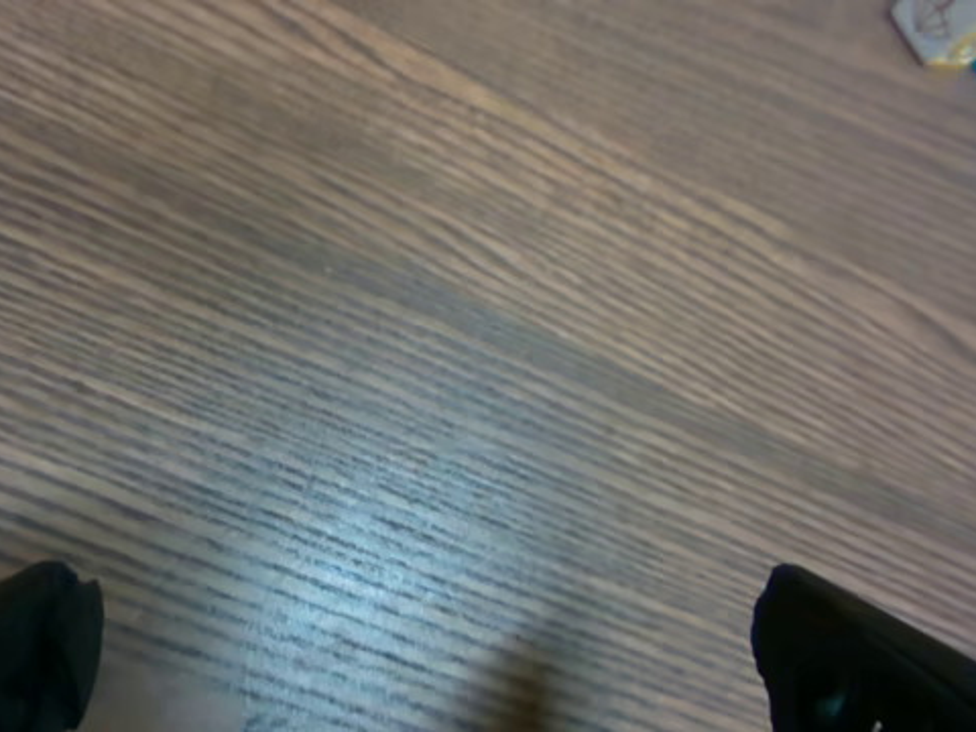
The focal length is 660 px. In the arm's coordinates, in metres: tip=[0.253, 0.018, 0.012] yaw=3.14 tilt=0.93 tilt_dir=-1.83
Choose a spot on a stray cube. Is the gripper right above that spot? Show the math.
Stray cube: pixel (952, 29)
Spot straight below the gripper: (354, 612)
Offset right in the picture ≈ 0.234 m
Offset up in the picture ≈ 0.224 m
Picture right, in the arm's axes = (cos(yaw), sin(yaw)) = (cos(3.14), sin(3.14)) = (-1.000, 0.002)
Picture up, in the arm's axes = (-sin(yaw), cos(yaw)) = (-0.002, -1.000)
Move = offset right · picture right + offset up · picture up = 0.234 · (-1.000, 0.002) + 0.224 · (-0.002, -1.000) = (-0.234, -0.224) m
New position = tip + move = (0.253, 0.018) + (-0.234, -0.224) = (0.019, -0.206) m
Length of the move = √((-0.234)² + (-0.224)²) = 0.324 m
Lined up (within 0.02 m)? 0.324 ≥ 0.02, so no
